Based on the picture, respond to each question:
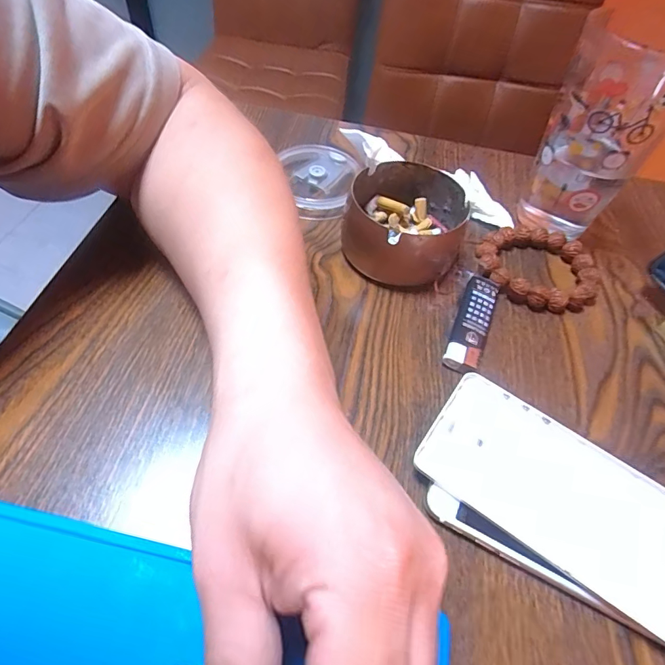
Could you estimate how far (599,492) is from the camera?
0.232m

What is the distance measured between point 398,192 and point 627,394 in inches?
8.45

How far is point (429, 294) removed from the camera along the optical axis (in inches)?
12.38

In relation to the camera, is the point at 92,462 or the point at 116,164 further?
the point at 116,164

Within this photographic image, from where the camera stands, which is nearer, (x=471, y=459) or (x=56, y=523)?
(x=56, y=523)

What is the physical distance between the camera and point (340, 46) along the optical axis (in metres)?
1.327

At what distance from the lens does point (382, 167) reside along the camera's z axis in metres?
0.333

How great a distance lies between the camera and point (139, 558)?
0.200 m

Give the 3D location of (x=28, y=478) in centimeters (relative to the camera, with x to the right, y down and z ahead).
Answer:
(-15.2, 7.3, 21.9)

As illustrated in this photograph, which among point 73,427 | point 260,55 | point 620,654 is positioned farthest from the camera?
point 260,55

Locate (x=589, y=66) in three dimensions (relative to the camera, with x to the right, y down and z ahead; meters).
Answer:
(0.164, -0.170, 0.281)

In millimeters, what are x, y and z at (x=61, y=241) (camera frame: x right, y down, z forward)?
(-845, -284, 1372)

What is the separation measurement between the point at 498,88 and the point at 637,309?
751 millimetres

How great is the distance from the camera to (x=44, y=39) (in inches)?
8.04

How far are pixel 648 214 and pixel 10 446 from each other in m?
0.517

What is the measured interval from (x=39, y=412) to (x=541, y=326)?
0.318 m

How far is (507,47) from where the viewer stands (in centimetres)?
93.0

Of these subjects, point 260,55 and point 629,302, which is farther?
point 260,55

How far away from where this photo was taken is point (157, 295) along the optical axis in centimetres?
29.5

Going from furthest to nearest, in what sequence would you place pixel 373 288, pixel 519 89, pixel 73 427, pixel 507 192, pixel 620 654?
pixel 519 89 → pixel 507 192 → pixel 373 288 → pixel 73 427 → pixel 620 654

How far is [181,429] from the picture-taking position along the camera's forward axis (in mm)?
241

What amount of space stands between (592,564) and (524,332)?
0.144m

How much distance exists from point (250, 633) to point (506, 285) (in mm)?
270
